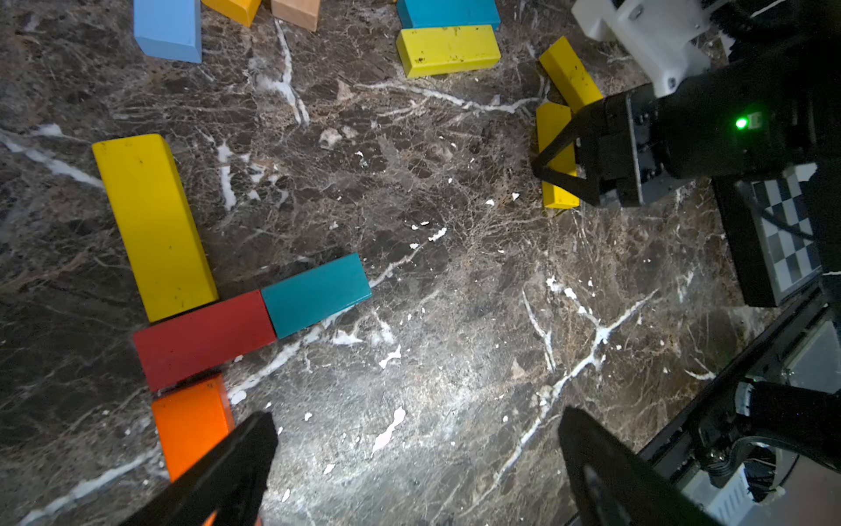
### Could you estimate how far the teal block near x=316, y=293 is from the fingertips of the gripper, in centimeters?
approx. 10.6 cm

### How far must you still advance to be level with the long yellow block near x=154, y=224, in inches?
approx. 3.2 in

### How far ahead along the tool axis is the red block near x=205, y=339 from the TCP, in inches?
approx. 2.3 in

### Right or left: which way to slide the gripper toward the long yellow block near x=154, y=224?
left

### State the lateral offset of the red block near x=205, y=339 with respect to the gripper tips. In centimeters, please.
11.0 cm to the left

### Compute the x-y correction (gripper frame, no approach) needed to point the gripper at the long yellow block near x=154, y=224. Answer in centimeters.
13.5 cm to the left and 3.2 cm up

